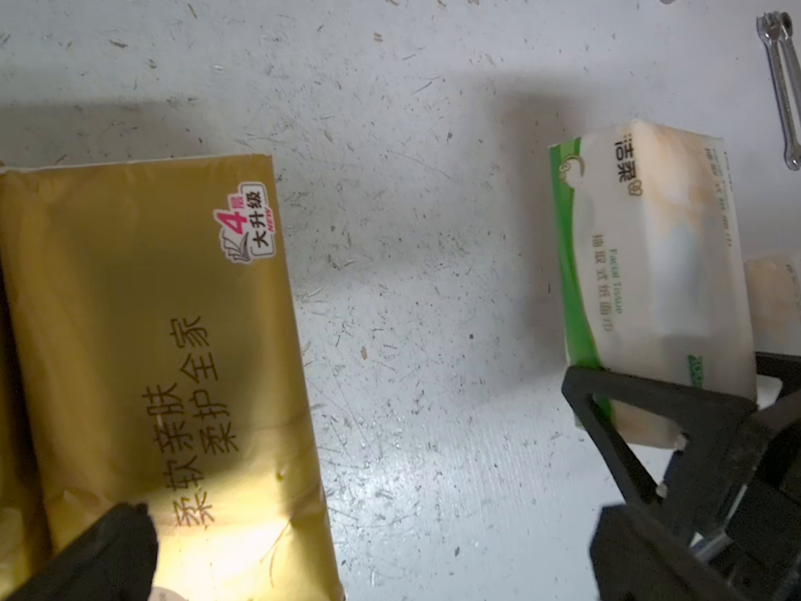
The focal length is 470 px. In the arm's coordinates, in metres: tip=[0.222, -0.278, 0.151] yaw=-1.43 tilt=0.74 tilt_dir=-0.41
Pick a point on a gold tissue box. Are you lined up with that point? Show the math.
Gold tissue box: at (143, 252)
Going straight down, the gripper lands at: (291, 457)
Gap right in the image ~ -0.047 m
Gap up in the image ~ 0.060 m
Image right, in the arm's axes = (cos(yaw), sin(yaw)) = (cos(-1.43), sin(-1.43)) = (0.140, -0.990)
Image up, in the arm's axes = (-sin(yaw), cos(yaw)) = (0.990, 0.140)
Move = gap right * image right + gap up * image up = -0.047 * (0.140, -0.990) + 0.060 * (0.990, 0.140) = (0.053, 0.055) m
Target = tip + move = (0.222, -0.278) + (0.053, 0.055) = (0.275, -0.223) m
Distance to move = sqrt(0.053**2 + 0.055**2) = 0.076 m
Lined up (within 0.02 m)? 0.076 >= 0.02, so no
